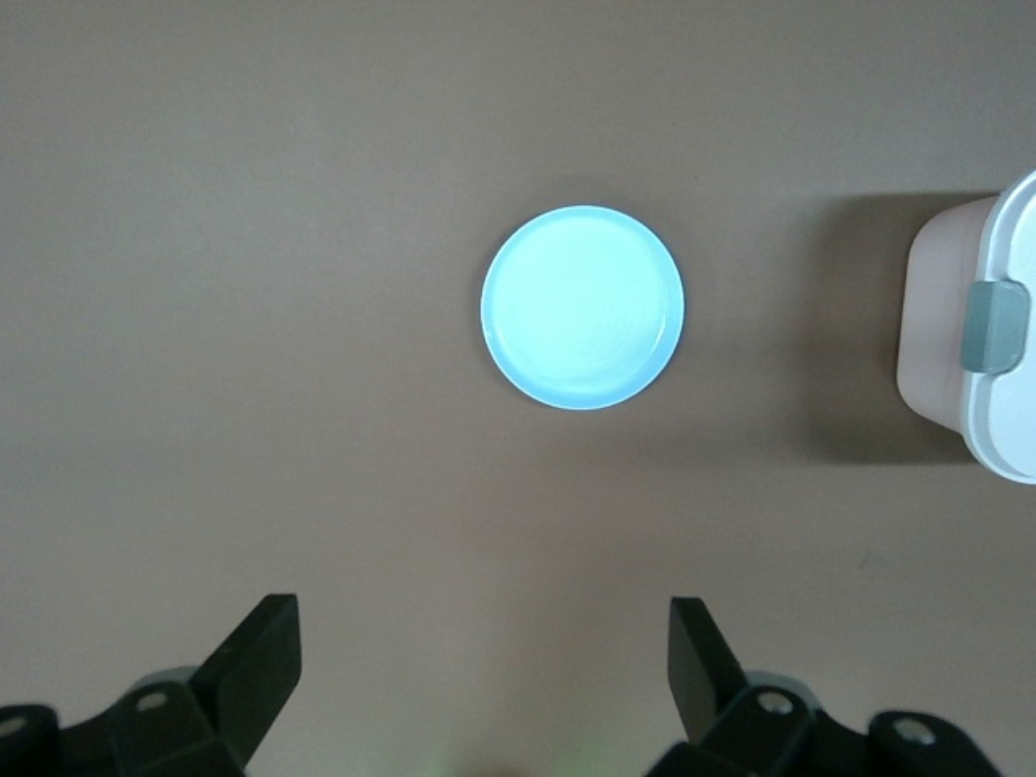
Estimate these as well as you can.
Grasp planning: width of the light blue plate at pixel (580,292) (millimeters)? 185 millimetres.
